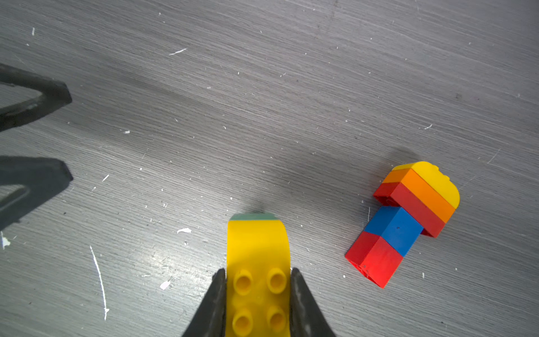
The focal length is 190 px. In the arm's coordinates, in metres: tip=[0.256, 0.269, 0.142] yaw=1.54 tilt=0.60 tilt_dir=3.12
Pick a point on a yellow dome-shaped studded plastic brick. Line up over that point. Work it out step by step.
Yellow dome-shaped studded plastic brick: at (256, 242)
Where the gripper would land: (262, 277)
Offset right in the picture ≈ -0.003 m
Offset up in the picture ≈ 0.016 m
Picture right, in the arm's axes = (cos(yaw), sin(yaw)) = (cos(1.54), sin(1.54)) = (0.031, 1.000)
Picture up, in the arm's axes = (-sin(yaw), cos(yaw)) = (-1.000, 0.031)
Move = offset right * picture right + offset up * picture up = -0.003 * (0.031, 1.000) + 0.016 * (-1.000, 0.031) = (-0.016, -0.003) m
New position = tip + move = (0.256, 0.269) + (-0.016, -0.003) = (0.240, 0.266) m
Distance to move = sqrt((-0.016)^2 + (-0.003)^2) = 0.016 m
Lined up already (within 0.02 m)? 0.016 < 0.02, so yes
